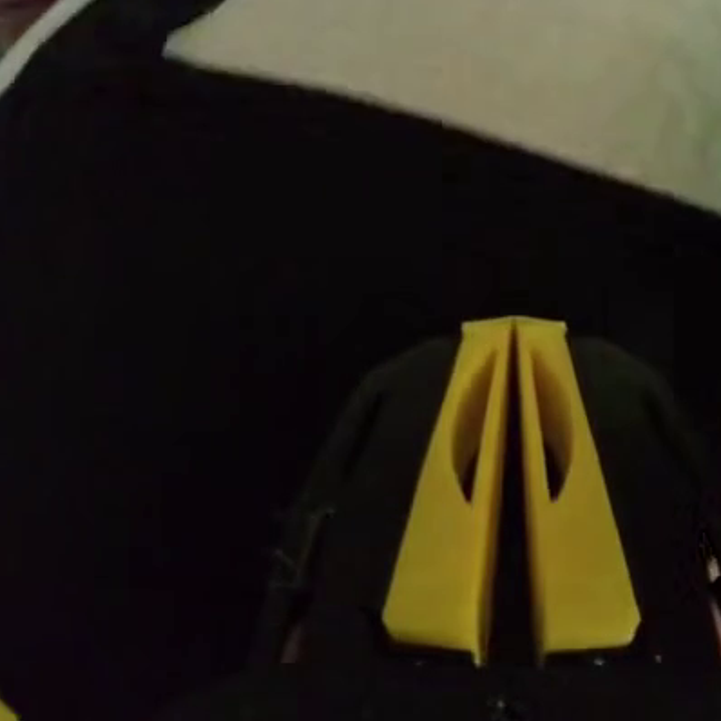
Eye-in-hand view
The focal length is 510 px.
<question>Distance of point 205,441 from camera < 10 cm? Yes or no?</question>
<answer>no</answer>
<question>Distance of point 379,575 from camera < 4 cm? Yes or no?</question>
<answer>no</answer>
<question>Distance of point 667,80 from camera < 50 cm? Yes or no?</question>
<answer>yes</answer>
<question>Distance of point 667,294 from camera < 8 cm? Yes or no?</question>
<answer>no</answer>
